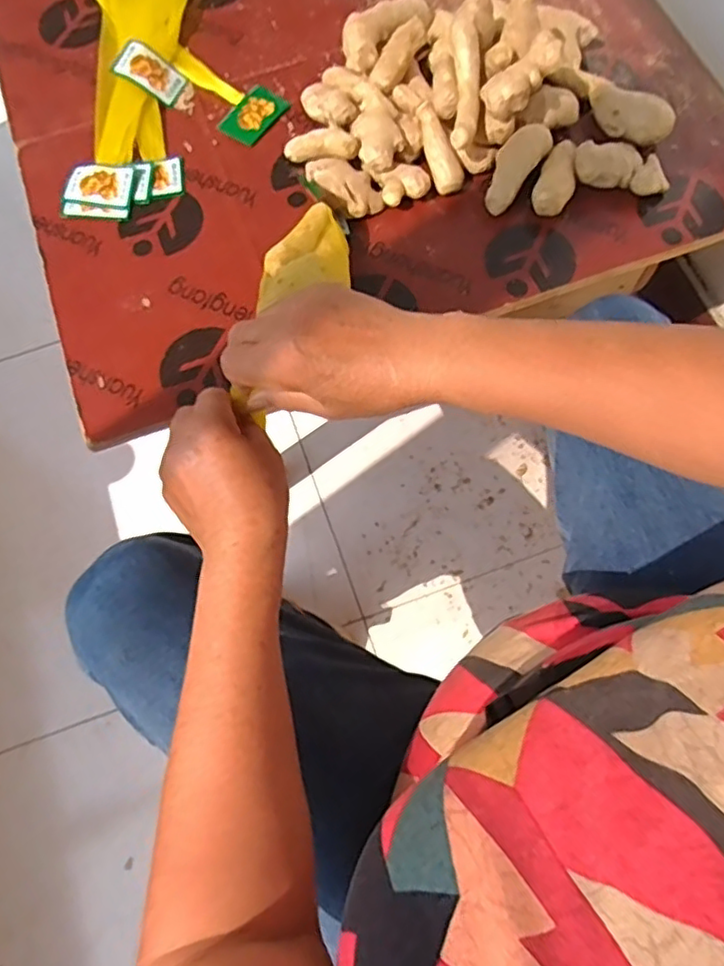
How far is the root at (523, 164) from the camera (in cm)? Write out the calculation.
Edges: (544, 124), (484, 205)
Physical size ≈ 8.2 cm
Size in pixels = √((544 − 484)² + (205 − 124)²) = 101 px
Focal length ≈ 630 px
Distance = focal length × physical size ÷ size in pixels = 630 × 8.2 ÷ 101 = 51.1 cm
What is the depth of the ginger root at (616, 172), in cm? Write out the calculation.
Edges: (574, 162), (668, 181)
Physical size ≈ 7.7 cm
Size in pixels = √((668 − 574)² + (181 − 162)²) = 96 px
Distance = focal length × physical size ÷ size in pixels = 630 × 7.7 ÷ 96 = 50.5 cm
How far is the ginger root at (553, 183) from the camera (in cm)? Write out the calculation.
Edges: (570, 140), (540, 216)
Physical size ≈ 6.7 cm
Size in pixels = √((570 − 540)² + (216 − 140)²) = 82 px
Distance = focal length × physical size ÷ size in pixels = 630 × 6.7 ÷ 82 = 51.5 cm
